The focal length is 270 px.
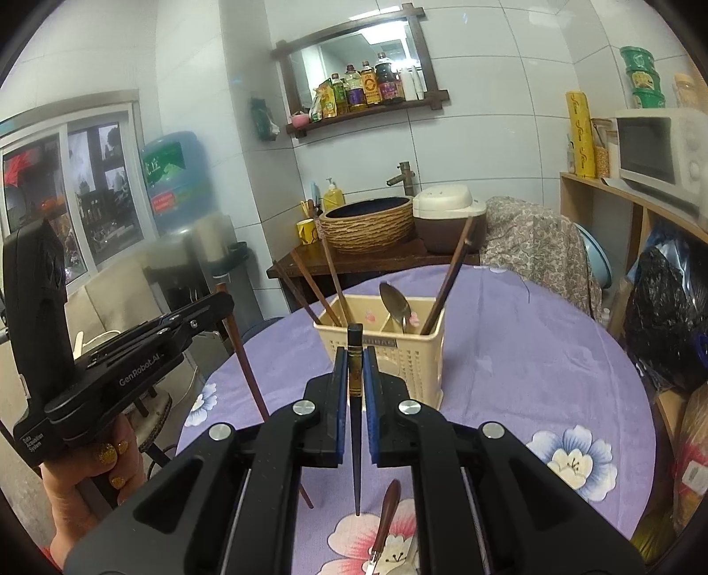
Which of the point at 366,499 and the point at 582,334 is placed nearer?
the point at 366,499

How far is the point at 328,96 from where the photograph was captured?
39.27 inches

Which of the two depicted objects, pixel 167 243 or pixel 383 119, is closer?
pixel 167 243

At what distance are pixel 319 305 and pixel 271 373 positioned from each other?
0.236 metres

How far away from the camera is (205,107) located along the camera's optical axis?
0.840 metres

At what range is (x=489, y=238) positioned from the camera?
0.813 m

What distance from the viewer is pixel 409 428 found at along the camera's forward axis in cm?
7.1

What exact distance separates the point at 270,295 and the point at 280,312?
0.309 ft

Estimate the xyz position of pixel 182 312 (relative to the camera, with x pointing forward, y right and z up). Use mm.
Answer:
(147, -108, -17)

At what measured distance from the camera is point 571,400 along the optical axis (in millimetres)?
262

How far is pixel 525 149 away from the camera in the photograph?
929 millimetres

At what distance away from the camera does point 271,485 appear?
0.045 meters

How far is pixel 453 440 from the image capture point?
0.197ft

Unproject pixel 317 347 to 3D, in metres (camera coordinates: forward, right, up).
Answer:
(0.518, -0.072, -0.120)

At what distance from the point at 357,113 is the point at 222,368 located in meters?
1.090

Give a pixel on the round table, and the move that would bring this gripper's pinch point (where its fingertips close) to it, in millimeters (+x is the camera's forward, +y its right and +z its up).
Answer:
(531,345), offset (250, 297, -64)

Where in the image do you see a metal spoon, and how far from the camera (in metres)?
(396, 305), 0.317 metres

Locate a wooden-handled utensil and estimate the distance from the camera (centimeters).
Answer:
(385, 518), 20.9 centimeters

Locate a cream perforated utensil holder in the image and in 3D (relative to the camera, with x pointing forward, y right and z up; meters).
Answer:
(409, 358), at (0.271, 0.058, -0.076)

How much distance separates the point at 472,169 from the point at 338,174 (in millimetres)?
639

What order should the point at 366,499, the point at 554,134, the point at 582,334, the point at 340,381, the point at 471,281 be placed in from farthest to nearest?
1. the point at 554,134
2. the point at 471,281
3. the point at 582,334
4. the point at 366,499
5. the point at 340,381

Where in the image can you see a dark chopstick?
(356, 460)
